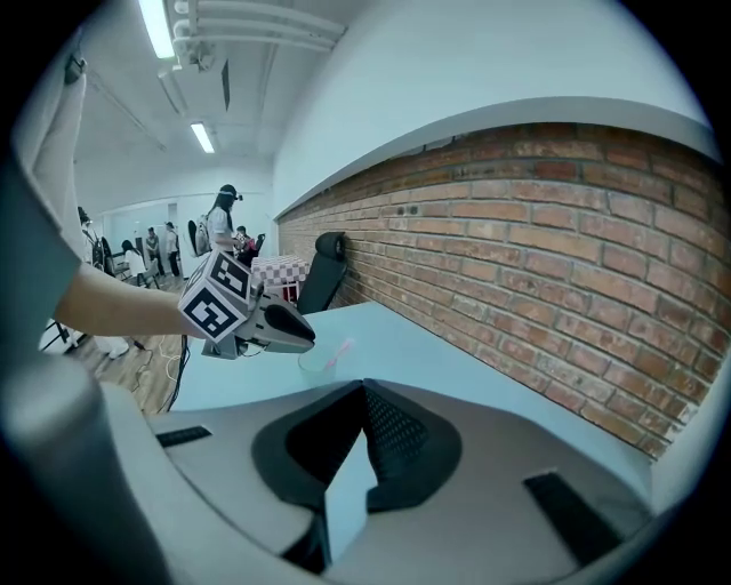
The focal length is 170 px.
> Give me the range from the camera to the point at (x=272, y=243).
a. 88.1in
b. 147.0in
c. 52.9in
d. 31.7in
b
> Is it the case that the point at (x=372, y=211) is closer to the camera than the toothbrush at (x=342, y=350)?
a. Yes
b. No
b
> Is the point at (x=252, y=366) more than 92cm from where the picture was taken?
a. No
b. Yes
a
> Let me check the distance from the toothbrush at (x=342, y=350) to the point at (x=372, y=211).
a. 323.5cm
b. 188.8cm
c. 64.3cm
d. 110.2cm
c
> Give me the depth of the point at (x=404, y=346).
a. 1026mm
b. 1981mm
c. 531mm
c
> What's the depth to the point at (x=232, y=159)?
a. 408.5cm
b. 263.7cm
b
